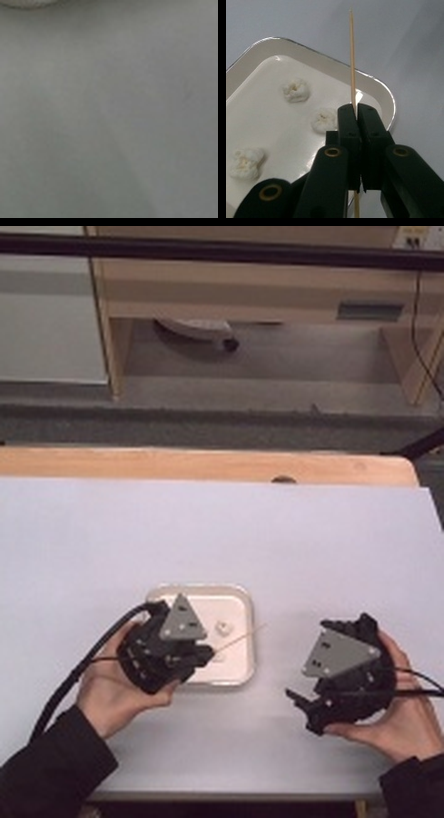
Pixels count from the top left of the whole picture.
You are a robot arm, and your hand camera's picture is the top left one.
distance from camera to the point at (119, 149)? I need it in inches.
6.4 in.
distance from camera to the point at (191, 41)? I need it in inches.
7.4 in.
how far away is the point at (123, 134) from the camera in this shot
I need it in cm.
16.4 cm.
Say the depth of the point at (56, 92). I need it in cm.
16.1 cm.
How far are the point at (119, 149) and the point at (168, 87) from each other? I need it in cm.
3.3 cm.
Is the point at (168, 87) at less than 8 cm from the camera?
No.
